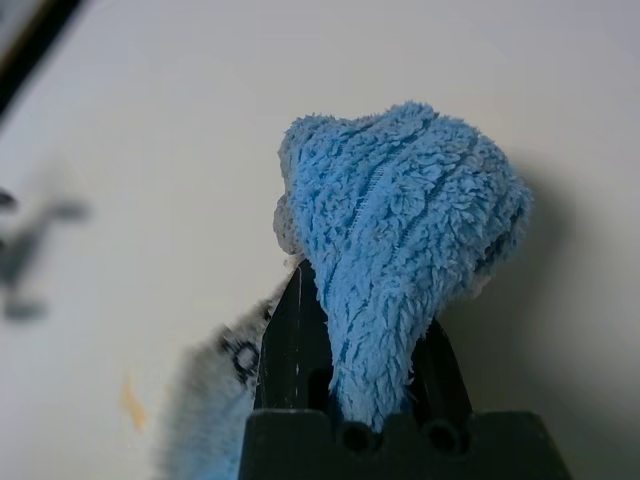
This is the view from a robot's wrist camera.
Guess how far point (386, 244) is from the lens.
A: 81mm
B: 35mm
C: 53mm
A
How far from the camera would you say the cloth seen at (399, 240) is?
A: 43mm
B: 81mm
B
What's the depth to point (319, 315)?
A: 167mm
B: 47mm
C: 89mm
C
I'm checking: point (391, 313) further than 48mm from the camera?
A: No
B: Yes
B
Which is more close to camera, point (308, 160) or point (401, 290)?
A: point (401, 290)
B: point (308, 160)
A
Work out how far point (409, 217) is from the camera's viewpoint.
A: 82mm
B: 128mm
A
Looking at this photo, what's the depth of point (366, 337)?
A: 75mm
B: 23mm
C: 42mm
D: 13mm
A
